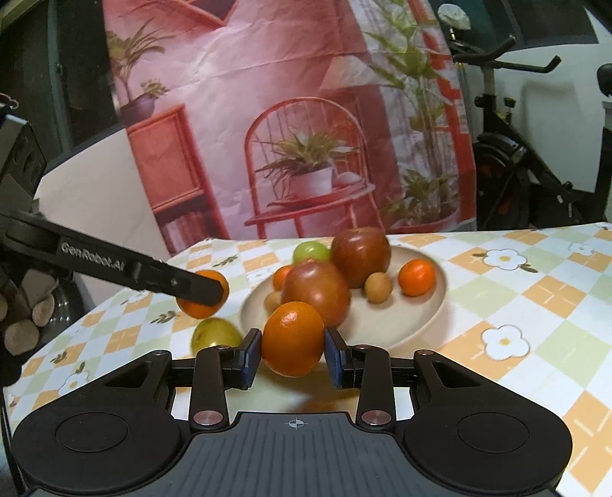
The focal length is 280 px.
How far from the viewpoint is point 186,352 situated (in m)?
0.27

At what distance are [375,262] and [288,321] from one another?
154 millimetres

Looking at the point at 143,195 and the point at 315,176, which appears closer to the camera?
the point at 315,176

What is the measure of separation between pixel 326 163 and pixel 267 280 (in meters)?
0.68

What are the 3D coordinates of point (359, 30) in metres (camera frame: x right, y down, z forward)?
(0.233, -0.832, 0.721)

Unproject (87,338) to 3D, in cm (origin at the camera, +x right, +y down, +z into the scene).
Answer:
(-32.5, 11.3, 35.5)

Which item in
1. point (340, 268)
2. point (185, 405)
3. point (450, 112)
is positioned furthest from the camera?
point (450, 112)

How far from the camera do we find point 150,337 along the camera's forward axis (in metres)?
0.32

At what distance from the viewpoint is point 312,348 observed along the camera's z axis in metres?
0.14

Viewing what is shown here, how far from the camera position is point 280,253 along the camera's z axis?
467 mm

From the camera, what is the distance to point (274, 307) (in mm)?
275

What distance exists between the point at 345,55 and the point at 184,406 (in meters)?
1.03

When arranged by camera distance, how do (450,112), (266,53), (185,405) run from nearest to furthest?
(185,405) < (266,53) < (450,112)

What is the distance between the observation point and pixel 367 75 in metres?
0.79

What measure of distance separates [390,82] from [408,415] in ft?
3.41

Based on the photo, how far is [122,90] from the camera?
2.162ft

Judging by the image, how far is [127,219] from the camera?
1096mm

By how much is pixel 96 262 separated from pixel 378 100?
1002 millimetres

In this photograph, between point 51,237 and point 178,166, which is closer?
point 51,237

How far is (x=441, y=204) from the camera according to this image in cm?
101.6

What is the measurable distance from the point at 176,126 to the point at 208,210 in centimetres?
29.2

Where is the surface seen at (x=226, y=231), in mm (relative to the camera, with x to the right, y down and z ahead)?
(-215, -117, 899)

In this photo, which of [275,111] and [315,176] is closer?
[275,111]
